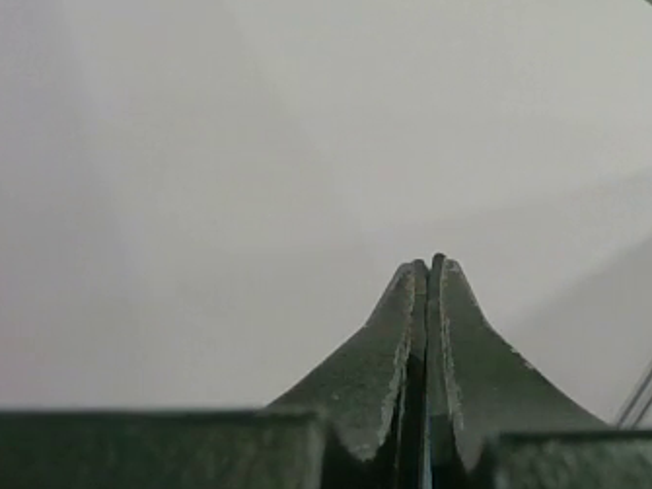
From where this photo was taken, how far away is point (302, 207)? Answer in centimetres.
around 88.7 centimetres
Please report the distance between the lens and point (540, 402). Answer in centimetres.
around 8.0 centimetres
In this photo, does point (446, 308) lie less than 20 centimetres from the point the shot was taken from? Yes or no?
yes
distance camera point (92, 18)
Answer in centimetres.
around 74.7 centimetres
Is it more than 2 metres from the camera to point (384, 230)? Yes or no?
no
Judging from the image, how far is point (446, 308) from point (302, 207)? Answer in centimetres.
around 77.6 centimetres
